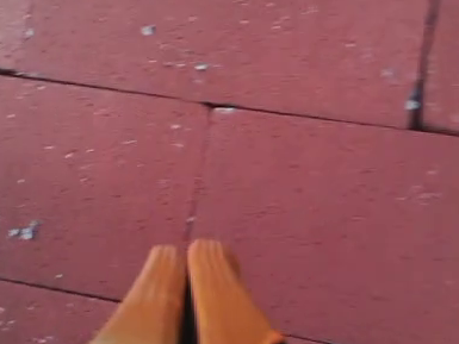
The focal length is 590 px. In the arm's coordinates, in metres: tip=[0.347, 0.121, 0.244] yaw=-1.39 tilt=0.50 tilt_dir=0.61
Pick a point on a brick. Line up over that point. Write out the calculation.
Brick: at (293, 14)
Spot straight below the gripper: (269, 224)
Error right in the image ≈ 0.014 m
Error up in the image ≈ 0.122 m
Image right, in the arm's axes = (cos(yaw), sin(yaw)) = (cos(-1.39), sin(-1.39)) = (0.180, -0.984)
Image up, in the arm's axes = (-sin(yaw), cos(yaw)) = (0.984, 0.180)
Move = error right × image right + error up × image up = 0.014 × (0.180, -0.984) + 0.122 × (0.984, 0.180) = (0.123, 0.008) m
New position = tip + move = (0.347, 0.121) + (0.123, 0.008) = (0.470, 0.129) m
Distance to move = √(0.123² + 0.008²) = 0.123 m
Lined up before moving (within 0.02 m)? 0.123 ≥ 0.02, so no
